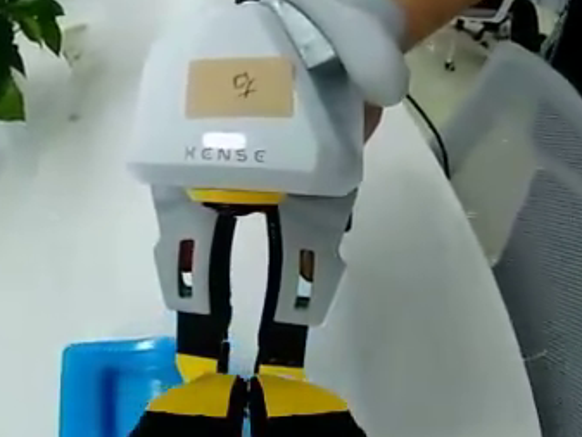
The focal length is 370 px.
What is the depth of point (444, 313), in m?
0.271
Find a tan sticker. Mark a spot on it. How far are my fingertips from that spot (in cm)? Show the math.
Where the fingertips would meet: pixel (254, 381), depth ≈ 11.6 cm
Tan sticker: pixel (239, 90), depth ≈ 8.2 cm
Ahead = object depth − fingertip depth = 8.2 − 11.6 = -3.4 cm
Right of the fingertips ≈ -0.5 cm
Down from the fingertips ≈ -8.7 cm
Straight-line distance = √(ahead² + right² + down²) = √((-3.4)² + (-0.5)² + (-8.7)²) = 9.4 cm
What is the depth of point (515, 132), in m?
0.296
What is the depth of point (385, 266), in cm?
30.8
